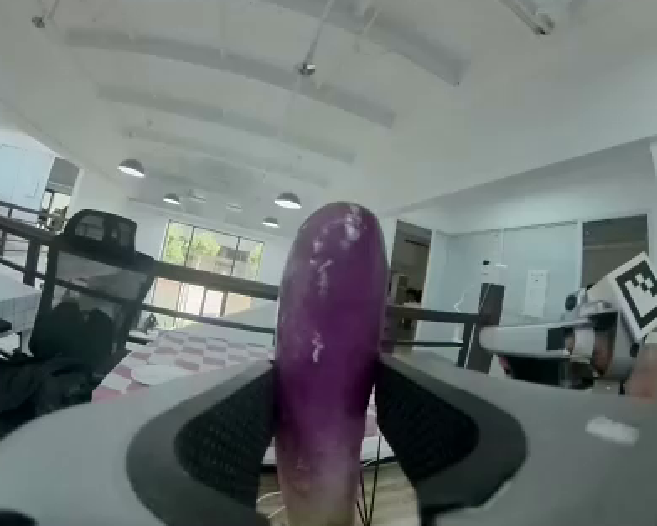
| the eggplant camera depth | 0.08 metres |
